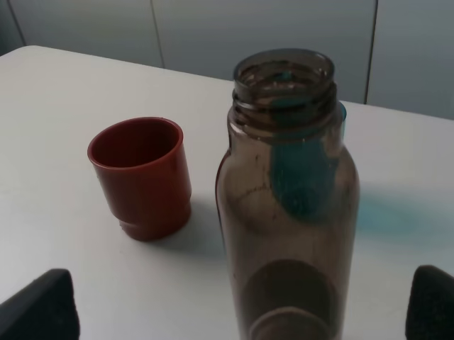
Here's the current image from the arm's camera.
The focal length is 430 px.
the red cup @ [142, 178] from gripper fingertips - 0.228 m.
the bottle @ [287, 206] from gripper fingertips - 0.062 m.
